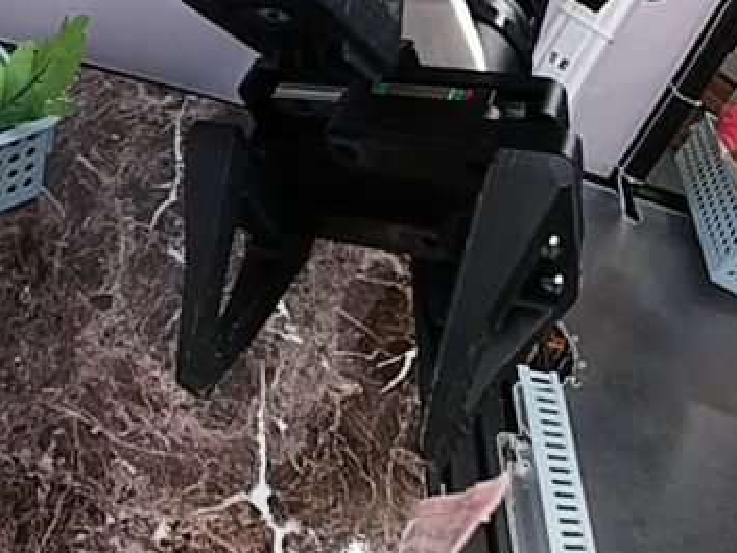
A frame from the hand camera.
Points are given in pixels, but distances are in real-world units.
- distance between the spot at (168, 359) and the spot at (633, 531): 0.361 meters
- estimated depth of the spot at (472, 243): 0.173 meters
- farther from lens, the spot at (639, 276) or the spot at (514, 184): the spot at (639, 276)
- depth to the spot at (168, 359): 0.474 meters
- viewer distance to the spot at (545, 201): 0.169 meters
- distance between the spot at (545, 201) and the spot at (514, 184): 0.009 meters
